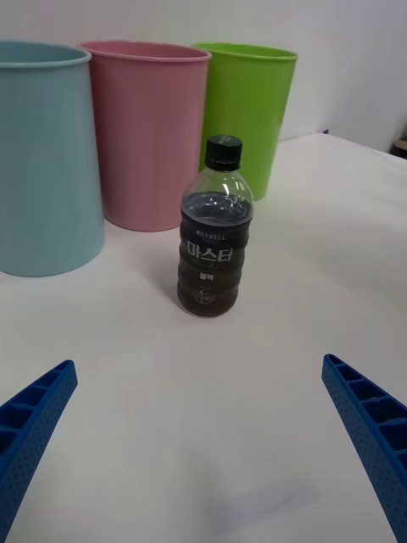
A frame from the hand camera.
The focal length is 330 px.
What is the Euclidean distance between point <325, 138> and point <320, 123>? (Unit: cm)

5.2

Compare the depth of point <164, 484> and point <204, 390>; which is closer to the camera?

point <164, 484>

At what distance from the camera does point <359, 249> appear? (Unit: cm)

49.5

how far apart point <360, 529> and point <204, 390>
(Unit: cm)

14.3

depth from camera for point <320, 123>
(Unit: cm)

93.3

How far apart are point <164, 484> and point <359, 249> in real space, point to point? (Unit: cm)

41.3

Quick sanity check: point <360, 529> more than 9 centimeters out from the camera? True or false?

True.

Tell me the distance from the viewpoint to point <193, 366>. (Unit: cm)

31.3

